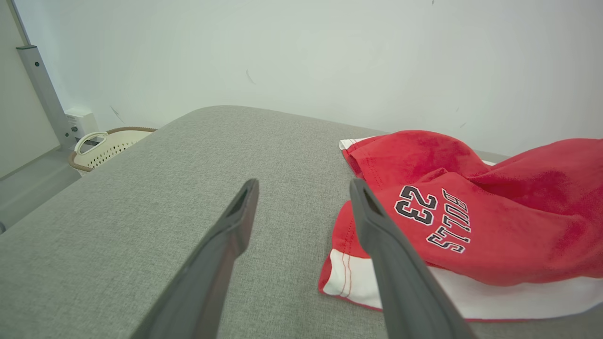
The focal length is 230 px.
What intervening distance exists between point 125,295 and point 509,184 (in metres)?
0.321

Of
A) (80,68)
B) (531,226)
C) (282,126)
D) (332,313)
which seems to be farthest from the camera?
(80,68)

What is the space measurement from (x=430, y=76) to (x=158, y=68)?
680 millimetres

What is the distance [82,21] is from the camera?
0.563 m

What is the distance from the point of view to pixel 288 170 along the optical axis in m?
0.263

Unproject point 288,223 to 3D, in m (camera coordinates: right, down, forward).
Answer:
(-0.011, 0.053, 0.201)

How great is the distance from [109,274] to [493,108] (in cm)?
73.6

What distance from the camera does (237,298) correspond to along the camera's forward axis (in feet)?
0.501

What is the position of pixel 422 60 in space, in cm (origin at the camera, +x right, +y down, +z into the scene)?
(27.3, -23.1, 50.5)

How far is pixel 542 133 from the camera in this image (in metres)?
0.535

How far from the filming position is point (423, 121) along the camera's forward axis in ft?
1.865

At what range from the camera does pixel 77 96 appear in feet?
2.195

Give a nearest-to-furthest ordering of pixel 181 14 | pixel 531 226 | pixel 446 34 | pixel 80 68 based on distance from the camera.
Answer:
pixel 531 226 → pixel 446 34 → pixel 181 14 → pixel 80 68

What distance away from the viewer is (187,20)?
0.533 meters

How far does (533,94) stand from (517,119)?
0.062 metres

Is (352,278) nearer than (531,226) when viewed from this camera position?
Yes

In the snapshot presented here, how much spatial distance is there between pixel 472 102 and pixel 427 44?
180 mm

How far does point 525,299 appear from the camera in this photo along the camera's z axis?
164mm

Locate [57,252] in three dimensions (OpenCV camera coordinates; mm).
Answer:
(-188, 69, 166)

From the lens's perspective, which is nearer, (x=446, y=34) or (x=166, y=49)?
(x=446, y=34)

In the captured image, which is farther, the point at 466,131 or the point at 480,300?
the point at 466,131

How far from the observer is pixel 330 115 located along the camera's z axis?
1.949 feet
